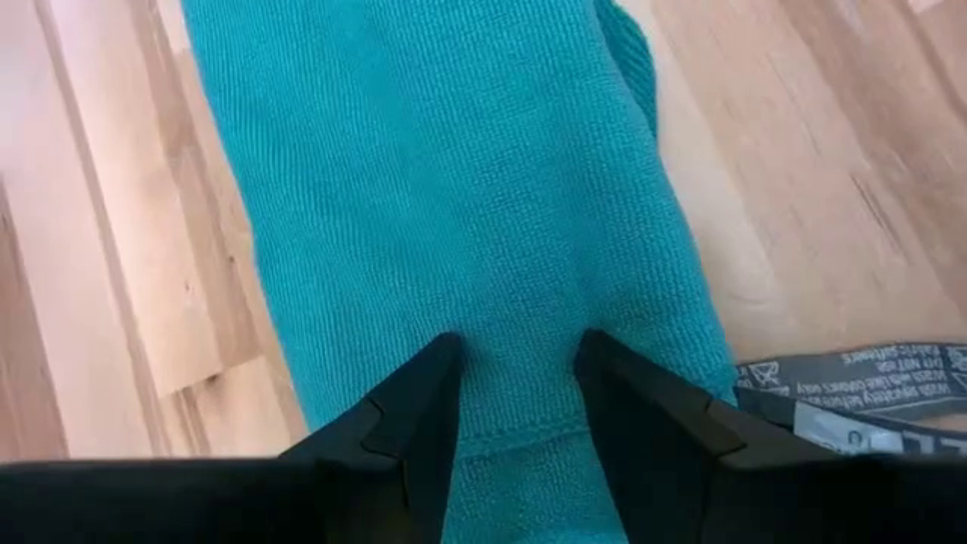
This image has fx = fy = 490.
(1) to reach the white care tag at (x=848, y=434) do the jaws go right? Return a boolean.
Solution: True
